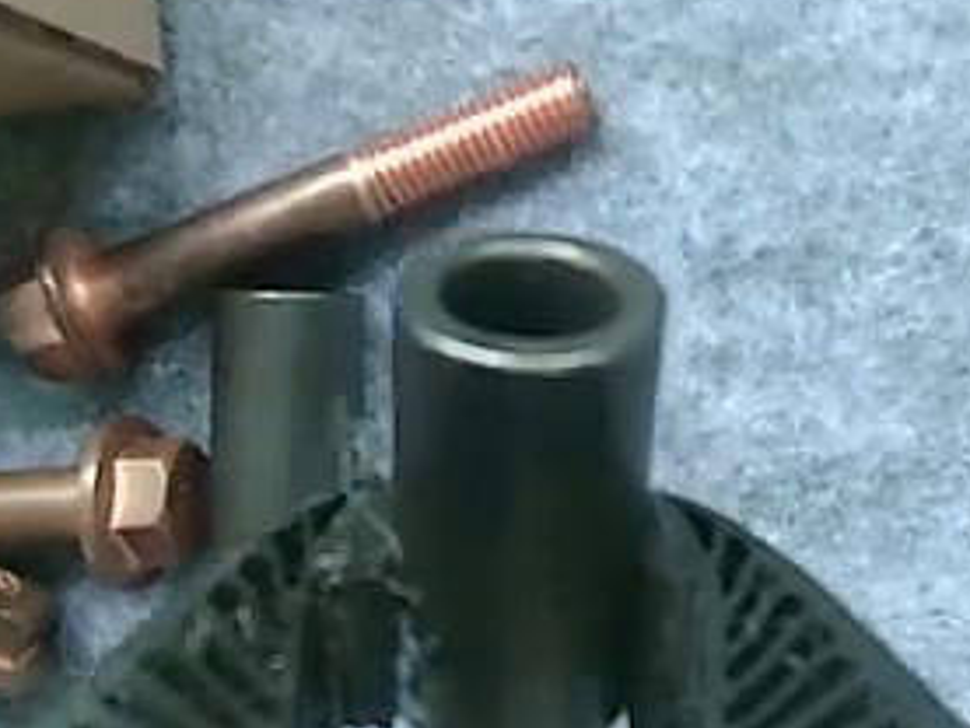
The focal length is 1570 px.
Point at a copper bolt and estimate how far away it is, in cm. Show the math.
Position in the image: (68, 316)
Edges: (4, 329), (586, 136)
Apparent size = √((586 - 4)² + (329 - 136)²) = 613 px
Real size ≈ 7.2 cm
Distance = focal length × real size / apparent size = 1570 × 7.2 / 613 = 18.4 cm
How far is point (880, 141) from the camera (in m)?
0.186
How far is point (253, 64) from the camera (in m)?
0.197
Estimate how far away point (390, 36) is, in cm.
19.4
